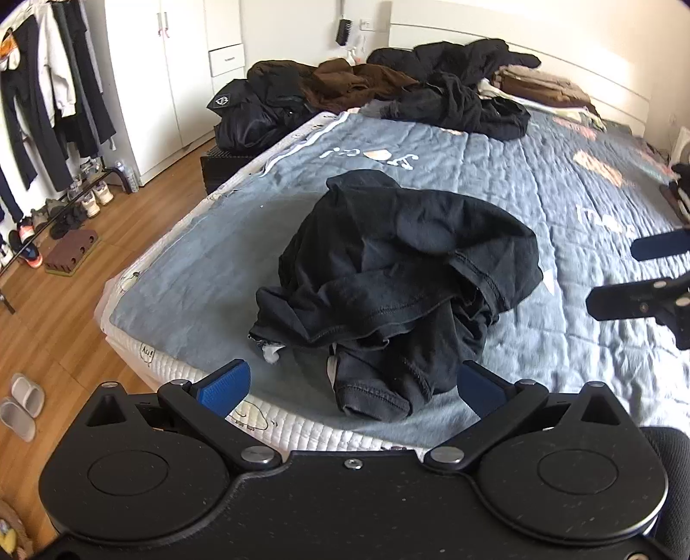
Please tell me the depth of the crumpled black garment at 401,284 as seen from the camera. The crumpled black garment at 401,284 lies at roughly 11.9 inches from the camera.
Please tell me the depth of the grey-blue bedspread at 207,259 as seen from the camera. The grey-blue bedspread at 207,259 lies at roughly 17.2 inches from the camera.
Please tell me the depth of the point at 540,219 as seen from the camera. The point at 540,219 lies at roughly 22.2 inches from the camera.
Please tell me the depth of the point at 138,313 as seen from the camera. The point at 138,313 lies at roughly 15.1 inches from the camera.
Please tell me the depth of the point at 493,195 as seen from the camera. The point at 493,195 lies at roughly 24.5 inches from the camera.
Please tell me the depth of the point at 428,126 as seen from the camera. The point at 428,126 lies at roughly 34.0 inches from the camera.
